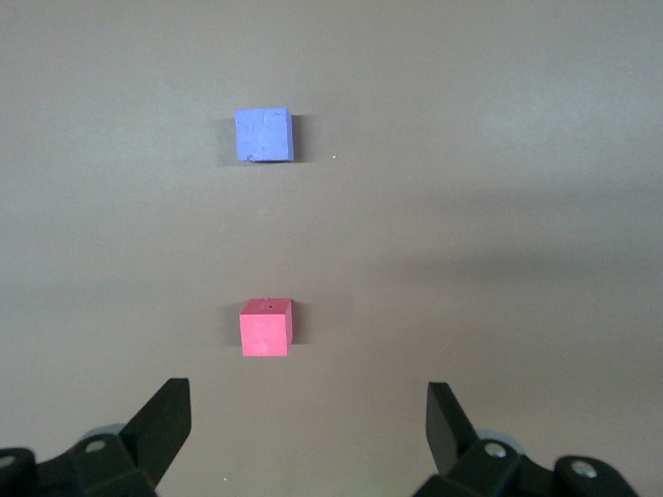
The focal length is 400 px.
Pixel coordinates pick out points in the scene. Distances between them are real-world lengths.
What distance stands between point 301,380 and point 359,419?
0.110m

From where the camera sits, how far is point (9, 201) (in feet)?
1.794

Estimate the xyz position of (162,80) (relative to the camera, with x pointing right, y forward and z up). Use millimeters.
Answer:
(-222, 512, 222)

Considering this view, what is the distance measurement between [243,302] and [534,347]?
42.7cm

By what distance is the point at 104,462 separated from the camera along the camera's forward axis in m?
0.098

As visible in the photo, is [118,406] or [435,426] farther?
[118,406]

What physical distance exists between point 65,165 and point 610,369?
82.6 centimetres

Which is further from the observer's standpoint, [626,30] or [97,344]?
[97,344]

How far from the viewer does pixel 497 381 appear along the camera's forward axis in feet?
1.954

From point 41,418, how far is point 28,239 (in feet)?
0.932

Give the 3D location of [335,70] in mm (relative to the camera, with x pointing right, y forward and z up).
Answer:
(0, 508, 231)

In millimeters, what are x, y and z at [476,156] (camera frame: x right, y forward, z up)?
(186, 528, 127)

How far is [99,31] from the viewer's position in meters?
0.501

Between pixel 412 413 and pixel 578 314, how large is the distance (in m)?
0.282

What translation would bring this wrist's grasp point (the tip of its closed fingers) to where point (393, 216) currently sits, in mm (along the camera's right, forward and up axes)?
(90, 382, 111)

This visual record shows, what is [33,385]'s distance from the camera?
60.6cm

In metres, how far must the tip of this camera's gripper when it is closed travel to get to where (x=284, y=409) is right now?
0.484

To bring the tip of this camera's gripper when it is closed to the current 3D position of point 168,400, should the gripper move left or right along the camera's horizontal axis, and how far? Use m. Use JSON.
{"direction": "left", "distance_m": 0.045}

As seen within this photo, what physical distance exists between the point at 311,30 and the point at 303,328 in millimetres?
397

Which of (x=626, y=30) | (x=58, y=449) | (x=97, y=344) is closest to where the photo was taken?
(x=626, y=30)

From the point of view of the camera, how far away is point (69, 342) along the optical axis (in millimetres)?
590

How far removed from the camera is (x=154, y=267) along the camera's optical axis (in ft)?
1.855

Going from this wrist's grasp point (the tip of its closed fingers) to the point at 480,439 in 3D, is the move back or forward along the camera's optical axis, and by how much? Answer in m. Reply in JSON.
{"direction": "back", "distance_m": 0.047}

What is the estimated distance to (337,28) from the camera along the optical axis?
497mm

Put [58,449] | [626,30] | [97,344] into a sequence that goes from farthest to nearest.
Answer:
1. [58,449]
2. [97,344]
3. [626,30]

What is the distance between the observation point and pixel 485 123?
1.703 ft

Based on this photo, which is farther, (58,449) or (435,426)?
(58,449)
